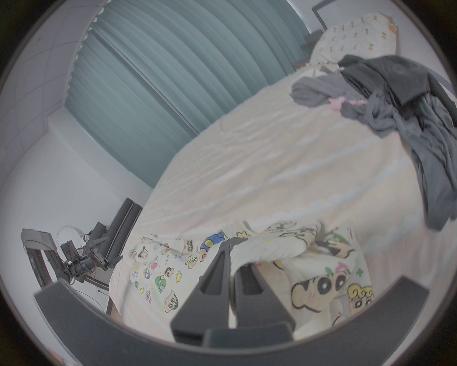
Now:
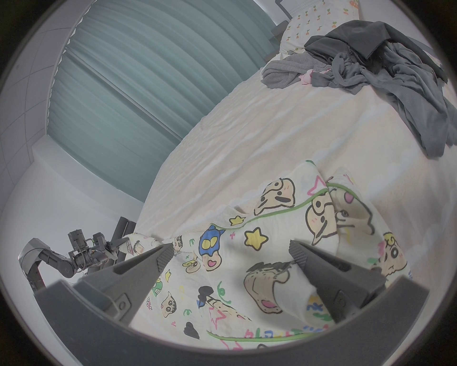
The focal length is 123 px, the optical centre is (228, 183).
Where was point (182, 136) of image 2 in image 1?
[198, 130]
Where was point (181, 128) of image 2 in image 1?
[198, 121]
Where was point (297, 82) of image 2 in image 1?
[326, 104]
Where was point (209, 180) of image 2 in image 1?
[225, 191]
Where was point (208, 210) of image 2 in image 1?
[220, 223]
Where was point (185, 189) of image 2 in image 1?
[198, 191]
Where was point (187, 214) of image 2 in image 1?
[199, 219]
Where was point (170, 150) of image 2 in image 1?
[184, 141]
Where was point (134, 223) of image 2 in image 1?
[140, 207]
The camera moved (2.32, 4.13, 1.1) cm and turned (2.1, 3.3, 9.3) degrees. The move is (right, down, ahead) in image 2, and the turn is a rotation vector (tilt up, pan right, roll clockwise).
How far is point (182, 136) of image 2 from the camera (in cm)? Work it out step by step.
Same point in image 1: (198, 130)
Lens distortion: small
Without the rotation = (198, 130) rotated by (-2.1, -3.3, -9.3) degrees = (183, 140)
Parallax in y = 140 − 136 = 4 px, too small to triangulate
Depth by eye ≈ 141.7 cm
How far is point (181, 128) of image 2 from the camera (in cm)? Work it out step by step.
Same point in image 1: (198, 121)
Lens distortion: too large to triangulate
Depth by eye ≈ 134.9 cm
